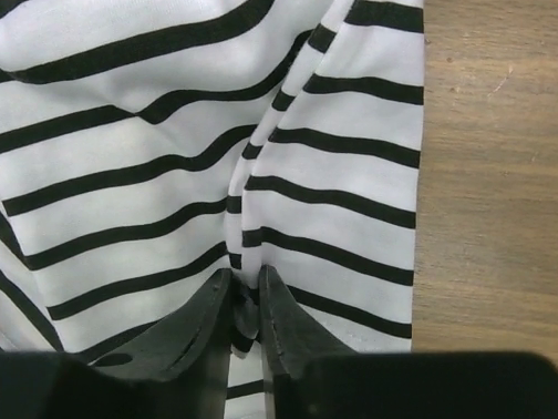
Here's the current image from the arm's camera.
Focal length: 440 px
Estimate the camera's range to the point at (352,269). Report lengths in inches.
5.6 inches.
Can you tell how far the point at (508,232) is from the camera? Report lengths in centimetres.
14.6 centimetres.
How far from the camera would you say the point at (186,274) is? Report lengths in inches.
5.7 inches.
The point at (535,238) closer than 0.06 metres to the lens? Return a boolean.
False
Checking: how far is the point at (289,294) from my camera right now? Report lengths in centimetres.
11.4 centimetres.
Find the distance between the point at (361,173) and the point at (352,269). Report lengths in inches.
1.3 inches.
